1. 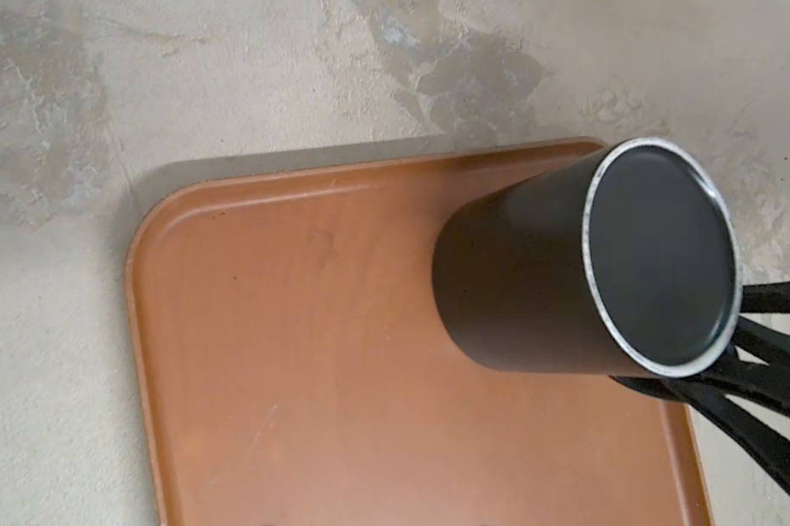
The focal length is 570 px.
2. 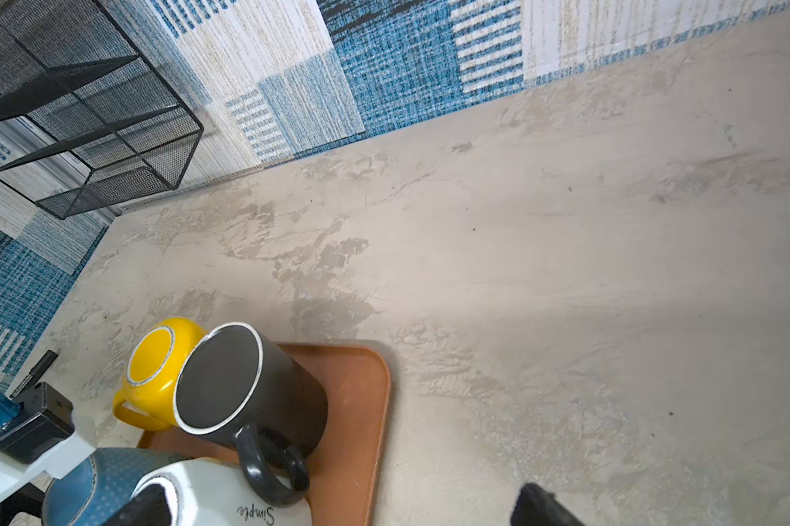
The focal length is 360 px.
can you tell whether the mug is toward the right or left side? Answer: Left.
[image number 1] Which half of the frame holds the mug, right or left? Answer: Right.
